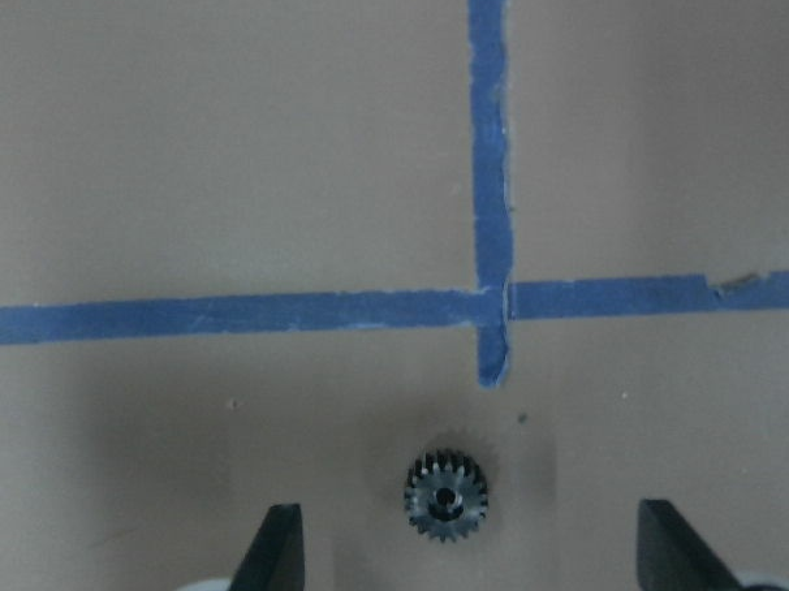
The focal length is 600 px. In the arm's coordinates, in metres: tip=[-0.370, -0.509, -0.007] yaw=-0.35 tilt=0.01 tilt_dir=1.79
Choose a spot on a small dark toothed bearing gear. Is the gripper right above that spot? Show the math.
Small dark toothed bearing gear: at (444, 497)
Going straight down, the gripper lands at: (467, 519)
Offset right in the picture ~ -0.006 m
Offset up in the picture ~ 0.006 m
Picture right, in the arm's axes = (cos(yaw), sin(yaw)) = (cos(-0.35), sin(-0.35)) = (0.939, -0.343)
Picture up, in the arm's axes = (-sin(yaw), cos(yaw)) = (0.343, 0.939)
Move = offset right * picture right + offset up * picture up = -0.006 * (0.939, -0.343) + 0.006 * (0.343, 0.939) = (-0.004, 0.008) m
Goal = tip + move = (-0.370, -0.509) + (-0.004, 0.008) = (-0.374, -0.501) m
Length of the move = sqrt((-0.004)**2 + 0.008**2) = 0.009 m
Lined up (within 0.02 m)? 0.009 < 0.02, so yes
